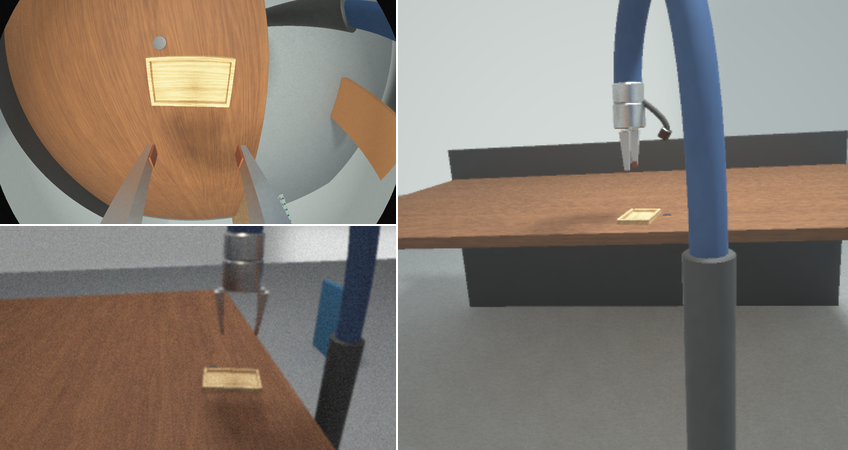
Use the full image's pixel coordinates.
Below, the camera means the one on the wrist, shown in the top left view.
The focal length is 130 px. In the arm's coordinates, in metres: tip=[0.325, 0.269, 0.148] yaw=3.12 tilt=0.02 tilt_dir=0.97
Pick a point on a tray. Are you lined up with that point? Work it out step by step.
Tray: pixel (190, 80)
Going straight down, the gripper lands at: (197, 88)
Gap right in the picture ≈ -0.010 m
Gap up in the picture ≈ 0.014 m
Picture right, in the arm's axes = (cos(yaw), sin(yaw)) = (cos(3.12), sin(3.12)) = (-1.000, 0.022)
Picture up, in the arm's axes = (-sin(yaw), cos(yaw)) = (-0.022, -1.000)
Move = gap right × picture right + gap up × picture up = -0.010 × (-1.000, 0.022) + 0.014 × (-0.022, -1.000) = (0.010, -0.014) m
Target = tip + move = (0.325, 0.269) + (0.010, -0.014) = (0.335, 0.255) m
Length of the move = √(0.010² + (-0.014)²) = 0.017 m
Lined up (within 0.02 m)? 0.017 < 0.02, so yes
